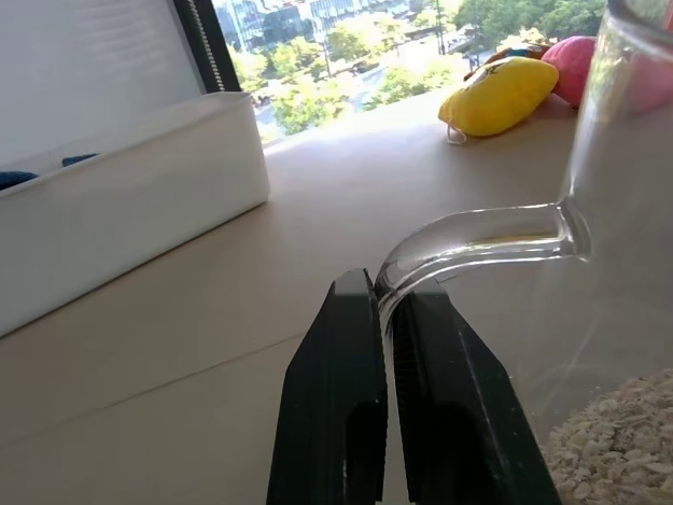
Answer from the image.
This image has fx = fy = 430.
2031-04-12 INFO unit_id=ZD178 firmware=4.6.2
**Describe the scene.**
A black gripper is closed around the clear handle of a transparent container holding pale flakes. It is over a light-coloured surface, with a white bin on the left and yellow and pink soft-looking objects at the upper right. Trees and buildings can be seen through a window behind.

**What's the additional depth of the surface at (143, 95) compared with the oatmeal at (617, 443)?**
Roughly 471 millimetres.

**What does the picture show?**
A black gripper holds the clear handle of a see-through container of pale flakes near a sunny window.

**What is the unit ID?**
The unit ID is ZD178.

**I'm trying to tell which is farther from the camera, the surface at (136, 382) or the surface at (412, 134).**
The surface at (412, 134).

